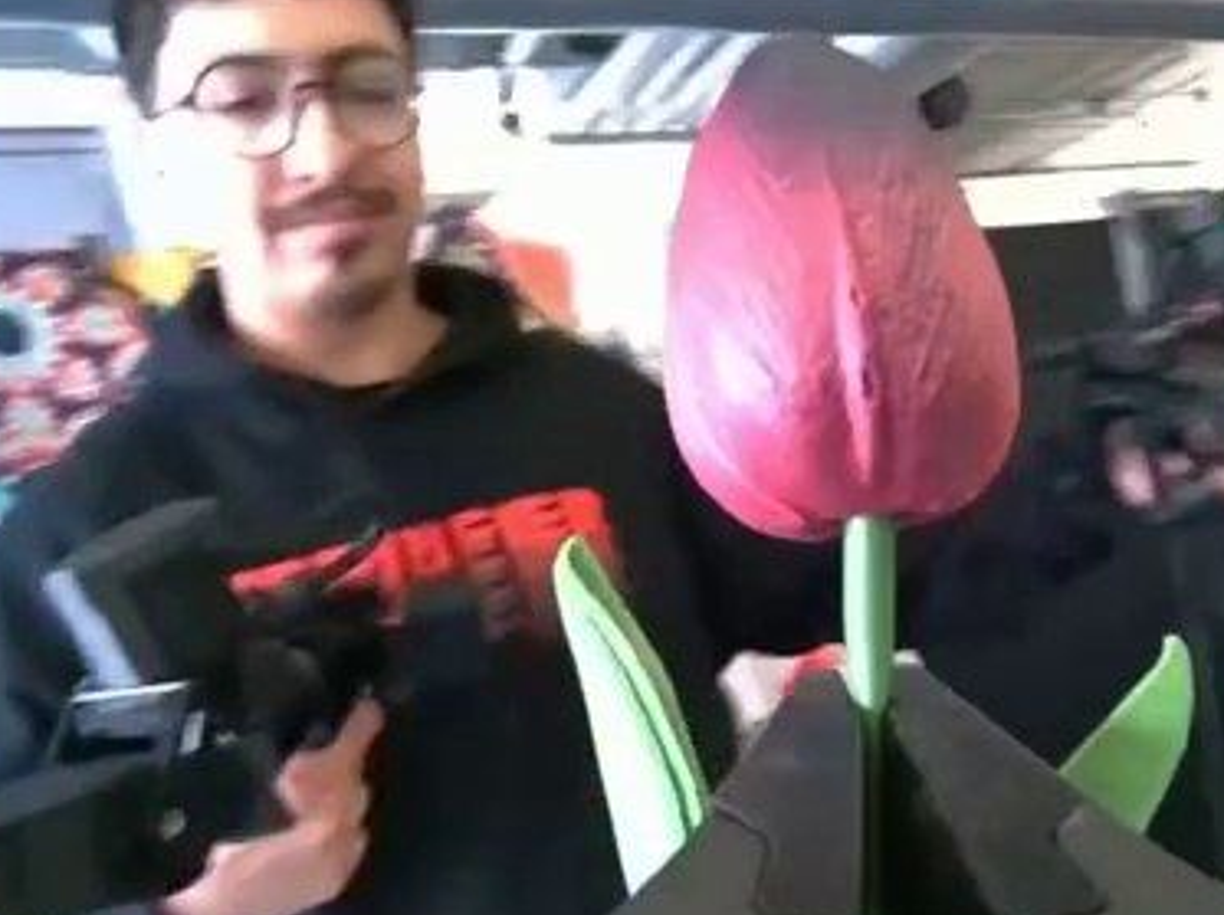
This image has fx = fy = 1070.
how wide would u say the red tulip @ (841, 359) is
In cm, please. Around 3.3 cm.
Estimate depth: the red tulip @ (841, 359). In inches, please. Around 3.9 in.
